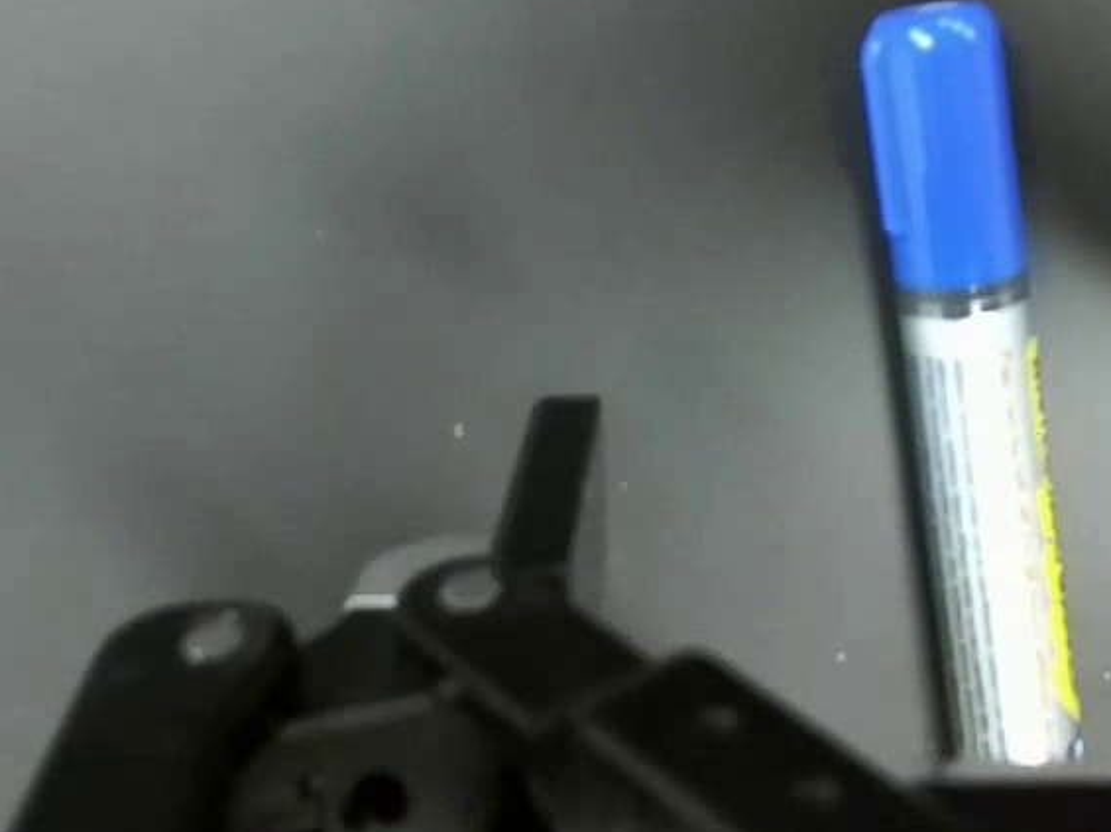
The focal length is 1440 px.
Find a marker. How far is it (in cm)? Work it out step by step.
Position in the image: (935, 93)
Opposite edges: (909, 393), (1037, 377)
Size in the image = sqrt((1037 - 909)**2 + (393 - 377)**2) = 129 px
Physical size ~ 1.7 cm
Distance = focal length * physical size / size in the image = 1440 * 1.7 / 129 = 19.0 cm
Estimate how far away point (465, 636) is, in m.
0.11
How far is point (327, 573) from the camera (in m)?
0.21
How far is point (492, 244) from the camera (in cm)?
20.3
